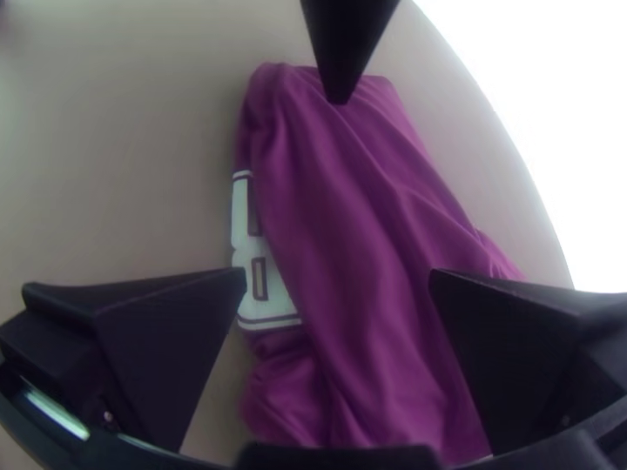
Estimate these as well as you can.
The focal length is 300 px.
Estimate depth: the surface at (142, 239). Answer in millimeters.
154 mm
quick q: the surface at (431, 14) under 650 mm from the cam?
yes
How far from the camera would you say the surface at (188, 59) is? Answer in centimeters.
19.3 cm
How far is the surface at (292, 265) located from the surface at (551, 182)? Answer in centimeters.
37.3 cm
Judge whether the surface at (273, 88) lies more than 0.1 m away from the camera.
yes
